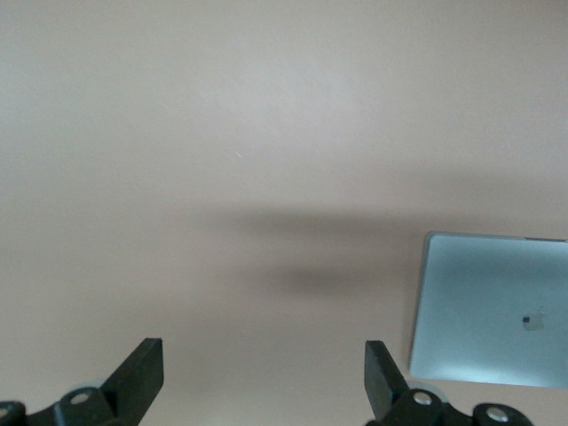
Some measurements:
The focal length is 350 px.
Prompt: Point to a laptop, then give the depth in centimeters. If it isn't there, say 'none'.
Response: x=493, y=311, 46 cm

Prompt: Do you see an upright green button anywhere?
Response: No

